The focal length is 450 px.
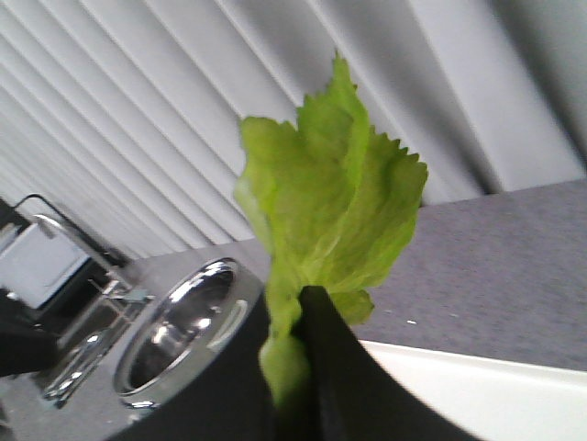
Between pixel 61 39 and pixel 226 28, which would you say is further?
pixel 61 39

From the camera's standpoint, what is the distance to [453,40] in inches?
19.46

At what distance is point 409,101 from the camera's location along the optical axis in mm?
588

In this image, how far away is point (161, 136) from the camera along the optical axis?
3.359 feet

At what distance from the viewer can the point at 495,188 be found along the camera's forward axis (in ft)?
2.064

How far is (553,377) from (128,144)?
1.014 m

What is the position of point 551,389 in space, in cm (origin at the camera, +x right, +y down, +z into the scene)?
(21.4, 15.1, 37.8)

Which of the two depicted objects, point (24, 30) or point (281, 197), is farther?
point (24, 30)

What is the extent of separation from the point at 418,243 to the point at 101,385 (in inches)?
32.14

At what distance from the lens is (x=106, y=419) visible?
90.4 centimetres

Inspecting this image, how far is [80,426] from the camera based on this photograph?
96.2 centimetres

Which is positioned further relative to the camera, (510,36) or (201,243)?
(201,243)

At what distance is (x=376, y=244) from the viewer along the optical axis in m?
0.143

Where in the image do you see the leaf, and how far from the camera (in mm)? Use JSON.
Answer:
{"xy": [330, 193], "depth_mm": 106}

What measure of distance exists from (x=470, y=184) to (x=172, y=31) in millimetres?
528

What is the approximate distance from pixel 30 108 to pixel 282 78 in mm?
905

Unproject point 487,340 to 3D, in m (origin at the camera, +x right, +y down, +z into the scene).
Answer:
(0.198, 0.136, 0.464)

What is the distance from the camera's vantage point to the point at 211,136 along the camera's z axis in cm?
90.1
